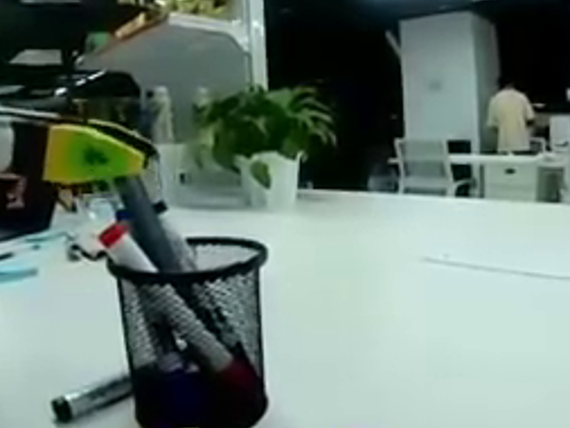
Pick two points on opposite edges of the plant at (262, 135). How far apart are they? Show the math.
Physical size ~ 33.1 cm
Edges: (213, 154), (330, 109)
Apparent size = sqrt((330 - 213)**2 + (154 - 109)**2) = 125 px
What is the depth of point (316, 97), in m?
1.240
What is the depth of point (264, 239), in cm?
78.2
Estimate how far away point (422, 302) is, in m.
0.432
